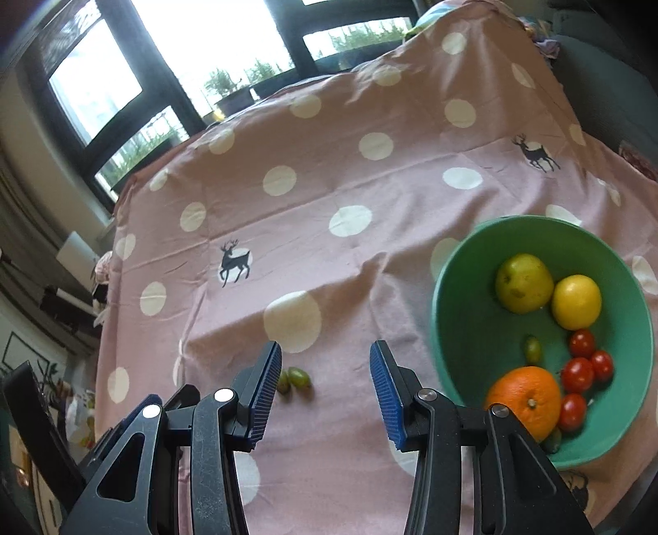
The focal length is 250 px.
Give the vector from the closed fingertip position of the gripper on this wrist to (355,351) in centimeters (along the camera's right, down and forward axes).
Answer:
(2.6, 2.9, 10.4)

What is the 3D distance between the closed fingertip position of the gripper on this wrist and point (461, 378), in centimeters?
12.5

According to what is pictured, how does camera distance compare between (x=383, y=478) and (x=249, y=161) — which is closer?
(x=383, y=478)

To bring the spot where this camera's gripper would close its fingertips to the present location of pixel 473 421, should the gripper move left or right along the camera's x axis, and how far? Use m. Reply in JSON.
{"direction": "right", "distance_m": 0.047}

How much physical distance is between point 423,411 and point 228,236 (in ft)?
1.444

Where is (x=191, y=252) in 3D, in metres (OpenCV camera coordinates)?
(-0.262, -0.058, 0.440)

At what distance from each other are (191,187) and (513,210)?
1.971ft

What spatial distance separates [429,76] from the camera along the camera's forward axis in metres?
0.378

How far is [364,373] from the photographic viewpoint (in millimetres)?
214

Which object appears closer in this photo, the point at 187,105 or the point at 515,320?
the point at 515,320

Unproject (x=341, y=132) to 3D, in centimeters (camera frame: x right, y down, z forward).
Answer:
(2.9, -29.6, 44.3)

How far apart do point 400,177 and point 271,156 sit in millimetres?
258

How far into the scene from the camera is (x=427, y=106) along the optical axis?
0.397 meters

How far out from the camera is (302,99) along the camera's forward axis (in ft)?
1.464

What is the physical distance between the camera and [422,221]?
31.1cm

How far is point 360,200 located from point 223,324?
0.896 feet

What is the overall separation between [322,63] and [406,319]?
121.2 centimetres

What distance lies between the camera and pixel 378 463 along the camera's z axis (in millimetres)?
163

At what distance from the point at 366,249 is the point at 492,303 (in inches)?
6.58

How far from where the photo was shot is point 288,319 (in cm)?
27.4

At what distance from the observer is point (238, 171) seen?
1.530 ft

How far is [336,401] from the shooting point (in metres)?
0.213

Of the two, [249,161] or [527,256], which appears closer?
[527,256]

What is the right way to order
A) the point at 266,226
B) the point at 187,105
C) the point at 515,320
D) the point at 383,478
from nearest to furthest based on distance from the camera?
the point at 383,478, the point at 515,320, the point at 266,226, the point at 187,105

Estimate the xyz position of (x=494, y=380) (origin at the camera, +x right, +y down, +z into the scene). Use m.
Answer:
(0.140, 0.082, 0.168)

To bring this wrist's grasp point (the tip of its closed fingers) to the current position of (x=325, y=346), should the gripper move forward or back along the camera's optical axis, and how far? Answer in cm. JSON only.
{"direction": "forward", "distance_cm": 12.5}

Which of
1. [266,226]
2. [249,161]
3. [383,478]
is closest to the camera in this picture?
[383,478]
